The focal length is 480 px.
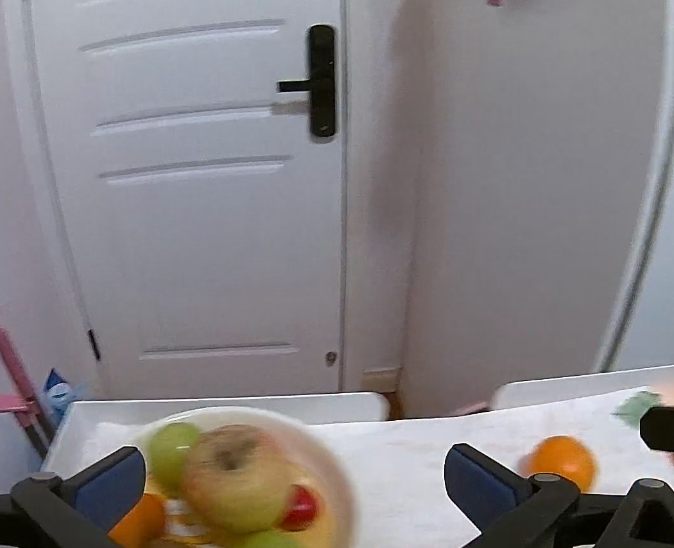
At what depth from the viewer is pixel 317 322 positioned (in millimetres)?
1395

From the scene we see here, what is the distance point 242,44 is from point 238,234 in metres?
0.492

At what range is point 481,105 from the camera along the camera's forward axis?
31.67 inches

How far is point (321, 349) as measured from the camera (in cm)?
144.1

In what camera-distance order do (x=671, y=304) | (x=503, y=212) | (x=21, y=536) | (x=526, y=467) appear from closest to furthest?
(x=21, y=536) < (x=526, y=467) < (x=671, y=304) < (x=503, y=212)

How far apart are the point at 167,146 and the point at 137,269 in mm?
359

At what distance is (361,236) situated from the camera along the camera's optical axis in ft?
4.216

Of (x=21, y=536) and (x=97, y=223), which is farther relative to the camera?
(x=97, y=223)

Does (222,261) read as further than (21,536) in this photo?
Yes

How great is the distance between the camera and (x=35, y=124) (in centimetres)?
100.4

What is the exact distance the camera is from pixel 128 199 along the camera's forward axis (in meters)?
1.149

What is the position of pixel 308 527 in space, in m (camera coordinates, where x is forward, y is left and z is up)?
(0.304, 0.018, -0.176)

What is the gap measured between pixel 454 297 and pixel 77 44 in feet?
3.510

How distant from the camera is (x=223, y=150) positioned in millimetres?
1135

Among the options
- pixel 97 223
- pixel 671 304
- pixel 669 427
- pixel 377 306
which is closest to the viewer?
pixel 669 427

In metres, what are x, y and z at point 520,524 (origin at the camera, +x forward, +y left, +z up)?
(0.074, -0.034, -0.044)

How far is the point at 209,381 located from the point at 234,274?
39.1cm

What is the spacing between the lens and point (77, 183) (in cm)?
110.5

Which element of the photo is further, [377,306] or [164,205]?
[377,306]

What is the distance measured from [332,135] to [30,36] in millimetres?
814

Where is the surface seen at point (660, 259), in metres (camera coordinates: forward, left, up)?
(0.459, -0.371, 0.030)

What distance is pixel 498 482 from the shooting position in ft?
0.335

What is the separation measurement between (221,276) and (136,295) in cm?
25.5
